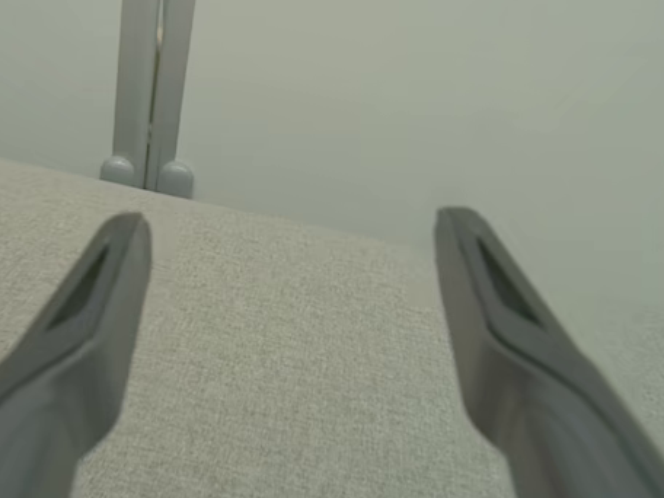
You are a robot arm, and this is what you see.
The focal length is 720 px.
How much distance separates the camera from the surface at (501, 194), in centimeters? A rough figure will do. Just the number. 80
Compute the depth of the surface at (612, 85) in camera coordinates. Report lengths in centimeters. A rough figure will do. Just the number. 74
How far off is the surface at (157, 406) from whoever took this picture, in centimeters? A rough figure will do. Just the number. 30
